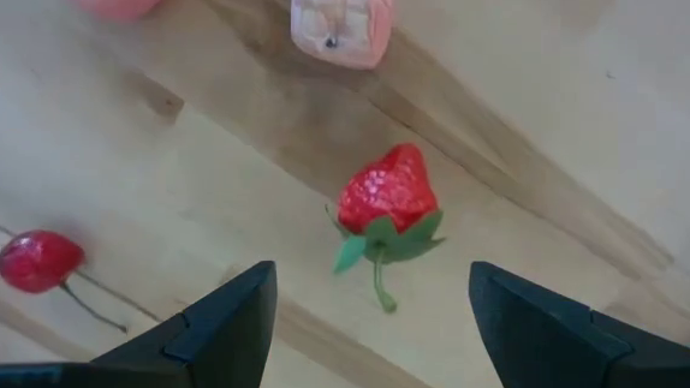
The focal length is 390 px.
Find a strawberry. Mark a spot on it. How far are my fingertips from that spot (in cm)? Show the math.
Where the fingertips would meet: pixel (385, 277), depth ≈ 10.9 cm
Strawberry: pixel (384, 202), depth ≈ 11.3 cm
Forward = object depth - fingertip depth = 11.3 - 10.9 = 0.4 cm
Right of the fingertips ≈ 0.0 cm
Down from the fingertips ≈ -2.1 cm
Distance = √(forward² + right² + down²) = √(0.4² + 0.0² + (-2.1)²) = 2.1 cm
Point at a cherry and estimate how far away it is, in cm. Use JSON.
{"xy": [37, 261], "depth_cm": 13.6}
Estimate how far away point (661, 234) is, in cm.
13.8
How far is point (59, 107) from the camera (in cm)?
13.6
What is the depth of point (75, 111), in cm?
13.6
